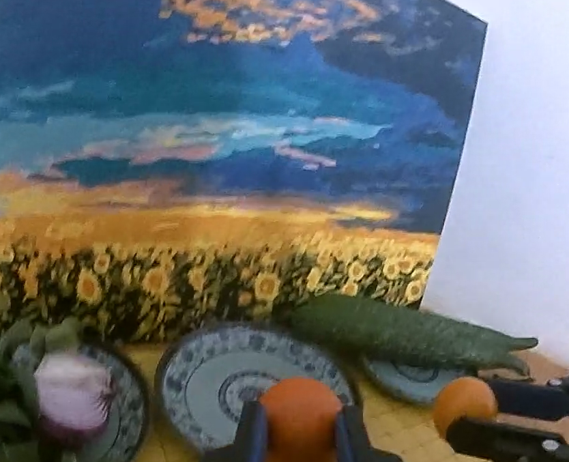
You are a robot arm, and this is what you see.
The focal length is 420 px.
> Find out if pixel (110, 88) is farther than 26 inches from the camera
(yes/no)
no
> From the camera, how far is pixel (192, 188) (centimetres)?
roughly 35 centimetres
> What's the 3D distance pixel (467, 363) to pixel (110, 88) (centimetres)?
roughly 42 centimetres
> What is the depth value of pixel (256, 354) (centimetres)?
roughly 38 centimetres
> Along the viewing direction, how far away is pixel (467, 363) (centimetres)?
roughly 39 centimetres
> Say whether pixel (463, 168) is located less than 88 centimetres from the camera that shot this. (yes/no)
yes
